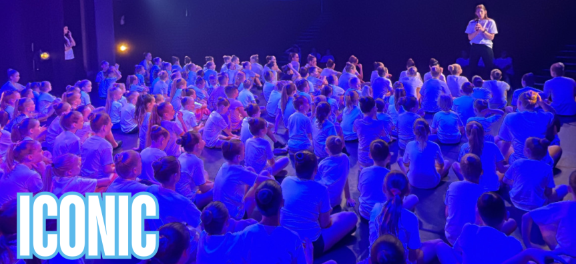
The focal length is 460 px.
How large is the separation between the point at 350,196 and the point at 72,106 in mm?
4964

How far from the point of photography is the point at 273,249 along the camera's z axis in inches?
110

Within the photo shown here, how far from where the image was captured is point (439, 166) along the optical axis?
17.9 ft

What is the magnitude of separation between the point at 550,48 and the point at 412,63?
505 centimetres

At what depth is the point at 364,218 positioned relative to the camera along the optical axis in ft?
14.9

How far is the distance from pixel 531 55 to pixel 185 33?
11.7 meters

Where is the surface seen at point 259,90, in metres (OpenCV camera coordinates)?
(-0.80, -1.20, 13.14)

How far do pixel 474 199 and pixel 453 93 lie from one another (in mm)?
6345

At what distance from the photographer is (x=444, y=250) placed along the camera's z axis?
3.51 m

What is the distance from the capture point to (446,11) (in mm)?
14562

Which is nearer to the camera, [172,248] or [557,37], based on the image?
[172,248]

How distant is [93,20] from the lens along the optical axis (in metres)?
14.0

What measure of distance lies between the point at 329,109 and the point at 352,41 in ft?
36.0

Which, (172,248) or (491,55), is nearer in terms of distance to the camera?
(172,248)

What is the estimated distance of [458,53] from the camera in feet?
47.9

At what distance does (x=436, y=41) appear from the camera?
584 inches

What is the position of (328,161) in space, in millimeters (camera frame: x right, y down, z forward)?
(412, 294, 4629)

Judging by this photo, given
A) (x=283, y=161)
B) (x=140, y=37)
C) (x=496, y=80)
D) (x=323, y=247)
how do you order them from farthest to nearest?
(x=140, y=37) > (x=496, y=80) > (x=283, y=161) > (x=323, y=247)

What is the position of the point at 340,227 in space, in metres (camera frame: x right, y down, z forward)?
(0.47, 0.85, 4.11)

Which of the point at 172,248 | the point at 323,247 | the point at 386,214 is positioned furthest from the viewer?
the point at 323,247

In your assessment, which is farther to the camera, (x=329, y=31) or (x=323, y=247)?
(x=329, y=31)

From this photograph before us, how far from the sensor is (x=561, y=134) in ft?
25.3

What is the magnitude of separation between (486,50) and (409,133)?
5.31 meters
